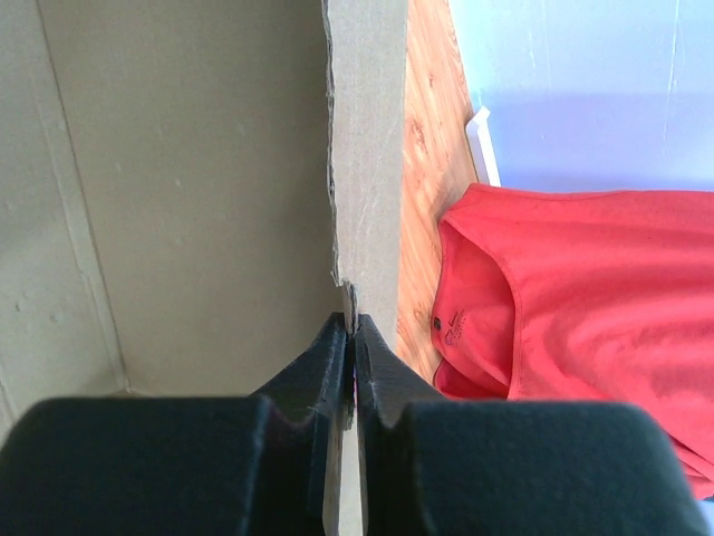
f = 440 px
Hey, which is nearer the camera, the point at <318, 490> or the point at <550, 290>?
the point at <318, 490>
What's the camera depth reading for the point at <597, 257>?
~467 millimeters
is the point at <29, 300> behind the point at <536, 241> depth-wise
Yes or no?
no
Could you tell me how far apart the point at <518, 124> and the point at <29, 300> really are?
~627 millimeters
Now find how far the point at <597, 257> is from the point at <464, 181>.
~234 millimeters
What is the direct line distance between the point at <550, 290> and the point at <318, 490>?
~504 millimeters
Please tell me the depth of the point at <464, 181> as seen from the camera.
~644 millimeters
